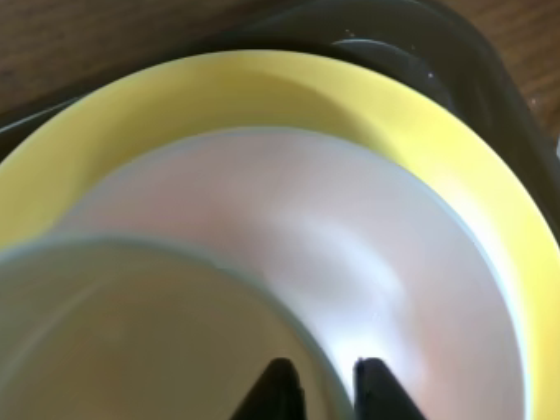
**Please estimate how far the point at (251, 84) lies from the point at (402, 242). Answer in inches.**
Roughly 2.6 in

**Is the point at (112, 48) nearer than 3 in to the camera or not? (yes/no)**
No

**Estimate how far from the lens the point at (437, 50) is. Answer in inches.**
Roughly 7.2 in

**What distance is the point at (251, 84) from the camera at, in inches?**
Roughly 6.6 in

**Is the point at (122, 190) more distant from the camera than 10 in? (yes/no)**
No

